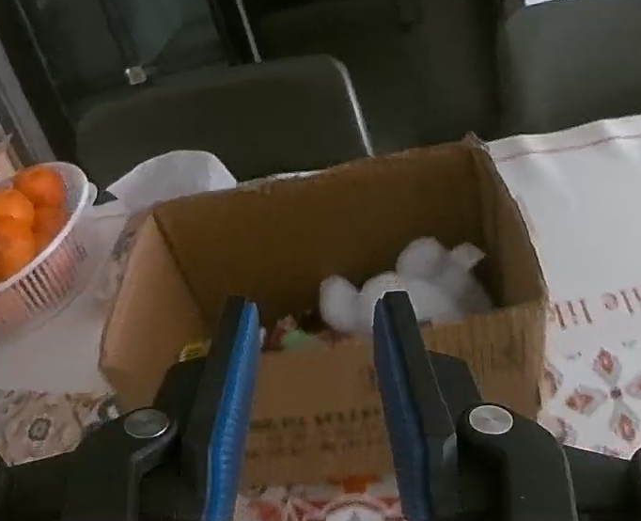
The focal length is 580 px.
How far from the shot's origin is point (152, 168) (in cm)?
52.0

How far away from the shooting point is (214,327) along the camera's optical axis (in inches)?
18.46

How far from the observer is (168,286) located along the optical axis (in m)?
0.405

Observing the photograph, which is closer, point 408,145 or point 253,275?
point 253,275

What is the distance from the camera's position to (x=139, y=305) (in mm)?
354

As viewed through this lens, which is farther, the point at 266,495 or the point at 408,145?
the point at 408,145

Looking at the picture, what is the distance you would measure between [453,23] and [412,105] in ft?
1.237

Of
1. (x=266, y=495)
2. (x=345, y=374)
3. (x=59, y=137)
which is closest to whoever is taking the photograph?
(x=345, y=374)

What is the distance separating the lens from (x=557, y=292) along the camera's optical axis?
17.54 inches

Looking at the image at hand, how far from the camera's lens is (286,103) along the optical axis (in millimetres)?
641

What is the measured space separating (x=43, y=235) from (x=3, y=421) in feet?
0.677

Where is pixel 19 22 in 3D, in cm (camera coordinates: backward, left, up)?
(-146.3, 91.4, 68.3)

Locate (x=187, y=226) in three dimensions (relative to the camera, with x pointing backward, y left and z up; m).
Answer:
(-0.404, 0.094, 0.023)

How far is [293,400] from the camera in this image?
29.9cm

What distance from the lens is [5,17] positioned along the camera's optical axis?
4.751 feet

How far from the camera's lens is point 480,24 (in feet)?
5.078

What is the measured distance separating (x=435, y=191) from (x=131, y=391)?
0.231m

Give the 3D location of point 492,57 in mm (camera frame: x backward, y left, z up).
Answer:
(-1619, -527, 598)

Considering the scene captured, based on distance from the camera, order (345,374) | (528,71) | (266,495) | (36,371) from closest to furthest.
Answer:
1. (345,374)
2. (266,495)
3. (36,371)
4. (528,71)

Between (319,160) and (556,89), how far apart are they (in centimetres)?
29.5

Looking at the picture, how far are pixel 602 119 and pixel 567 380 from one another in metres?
0.340

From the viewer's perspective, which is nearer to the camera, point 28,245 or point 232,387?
point 232,387

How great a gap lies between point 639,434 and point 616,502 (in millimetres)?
330
